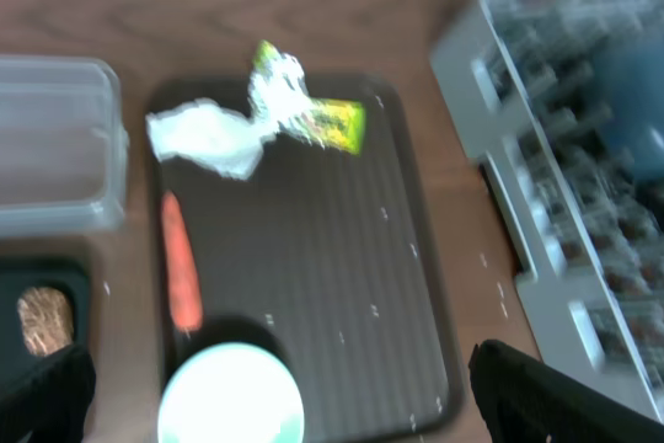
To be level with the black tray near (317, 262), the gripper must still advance 292 mm.
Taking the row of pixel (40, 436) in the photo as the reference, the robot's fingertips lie above it.
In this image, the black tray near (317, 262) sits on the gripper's right.
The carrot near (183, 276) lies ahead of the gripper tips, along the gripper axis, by 241 mm.
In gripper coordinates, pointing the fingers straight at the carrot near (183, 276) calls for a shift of 92 mm to the left and 137 mm down.
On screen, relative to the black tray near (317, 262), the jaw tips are lower.
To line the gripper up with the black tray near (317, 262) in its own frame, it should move 37 mm to the right and 153 mm down.
